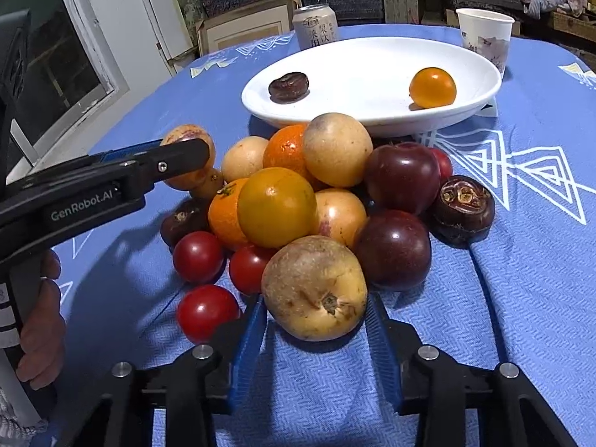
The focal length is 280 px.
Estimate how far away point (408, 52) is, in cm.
29.4
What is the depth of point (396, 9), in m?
0.972
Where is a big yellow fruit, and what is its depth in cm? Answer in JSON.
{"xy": [278, 205], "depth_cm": 11.8}
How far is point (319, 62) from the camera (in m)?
0.318
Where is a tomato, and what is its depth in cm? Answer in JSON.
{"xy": [207, 306], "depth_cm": 12.2}
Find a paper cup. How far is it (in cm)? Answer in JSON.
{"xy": [486, 30], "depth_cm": 21.1}
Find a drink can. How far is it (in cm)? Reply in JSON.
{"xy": [313, 22], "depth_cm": 32.2}
